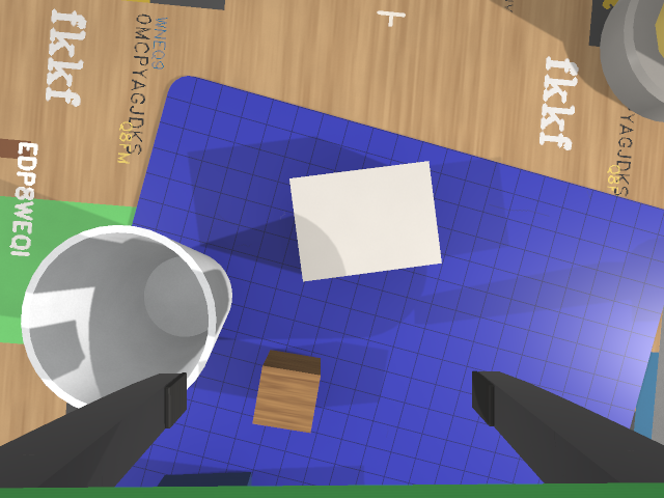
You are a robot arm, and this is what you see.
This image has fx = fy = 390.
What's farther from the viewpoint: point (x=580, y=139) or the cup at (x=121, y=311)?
Looks like point (x=580, y=139).
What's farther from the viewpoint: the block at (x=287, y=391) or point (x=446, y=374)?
Looks like point (x=446, y=374).
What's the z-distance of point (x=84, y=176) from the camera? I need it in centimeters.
About 23.2 cm.
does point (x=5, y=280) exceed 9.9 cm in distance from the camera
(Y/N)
Y.
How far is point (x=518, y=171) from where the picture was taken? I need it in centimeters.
23.7 cm or so.
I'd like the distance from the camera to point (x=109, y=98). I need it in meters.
Estimated at 0.232 m.
